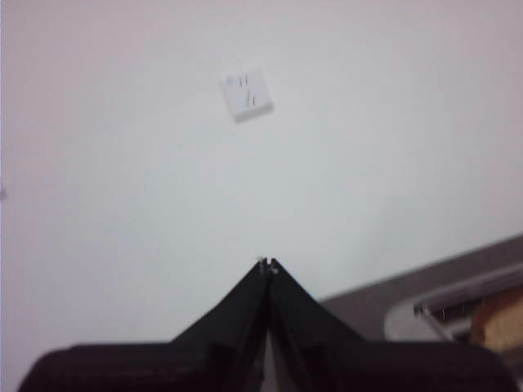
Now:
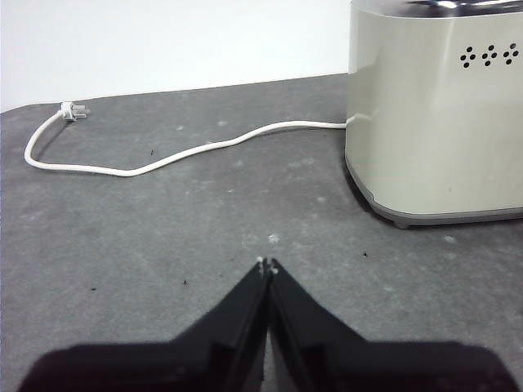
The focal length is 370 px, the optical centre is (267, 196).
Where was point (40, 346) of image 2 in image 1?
out of view
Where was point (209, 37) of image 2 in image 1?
hidden
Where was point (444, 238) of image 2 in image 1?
out of view
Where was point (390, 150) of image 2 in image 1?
out of view
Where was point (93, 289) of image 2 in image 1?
out of view
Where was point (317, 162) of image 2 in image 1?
out of view
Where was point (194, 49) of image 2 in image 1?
hidden
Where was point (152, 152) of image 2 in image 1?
out of view
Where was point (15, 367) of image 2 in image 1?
out of view
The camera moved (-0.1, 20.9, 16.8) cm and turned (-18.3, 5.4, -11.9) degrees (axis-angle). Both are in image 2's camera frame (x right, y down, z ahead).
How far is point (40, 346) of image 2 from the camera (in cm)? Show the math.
Same point in image 1: out of view, so can't triangulate
Estimated depth ≈ 25.7 cm
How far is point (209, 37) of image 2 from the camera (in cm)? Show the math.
Same point in image 1: hidden, so can't triangulate
Estimated depth ≈ 69.4 cm
